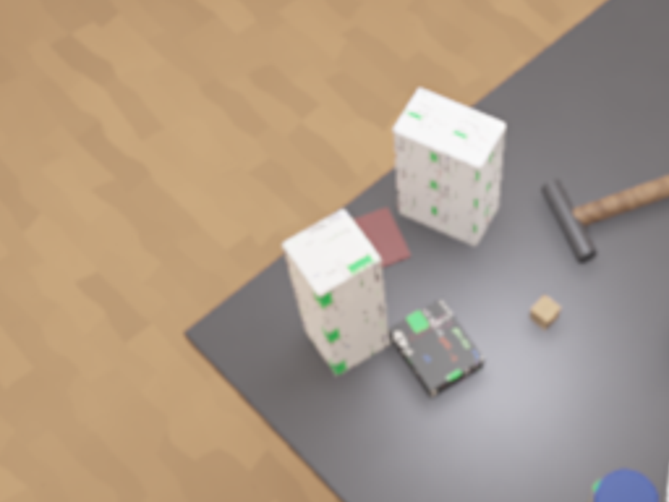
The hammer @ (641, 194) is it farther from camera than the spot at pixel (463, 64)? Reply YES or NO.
NO.
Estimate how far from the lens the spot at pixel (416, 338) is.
Roughly 1.23 m.
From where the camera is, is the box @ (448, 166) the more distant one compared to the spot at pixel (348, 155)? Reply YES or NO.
NO.
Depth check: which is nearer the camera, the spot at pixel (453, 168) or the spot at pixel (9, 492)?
The spot at pixel (453, 168).
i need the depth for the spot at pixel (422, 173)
Roughly 1.24 m.
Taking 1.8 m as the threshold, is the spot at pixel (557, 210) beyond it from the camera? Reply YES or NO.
NO.
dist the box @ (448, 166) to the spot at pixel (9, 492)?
Roughly 1.07 m.
